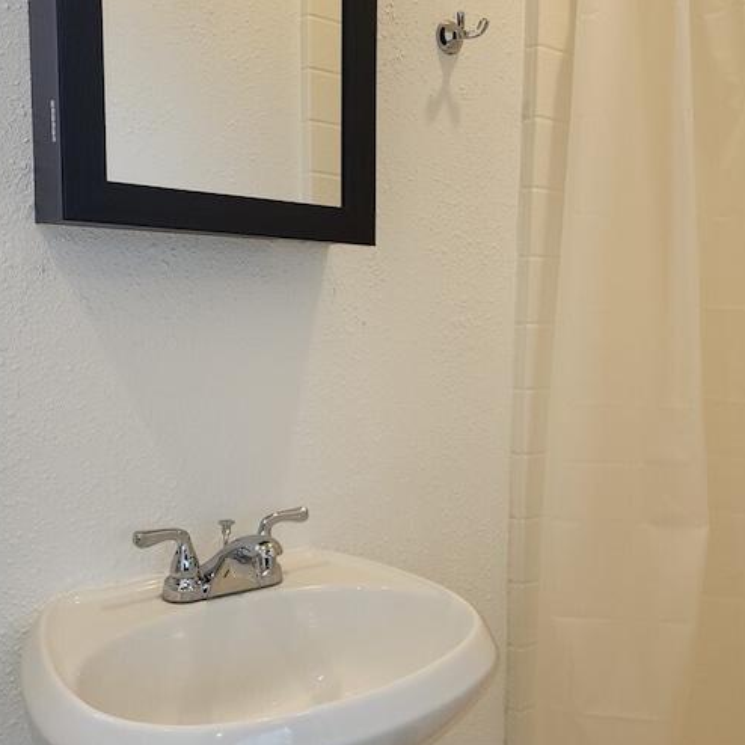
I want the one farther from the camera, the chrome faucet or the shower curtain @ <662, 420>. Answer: the shower curtain
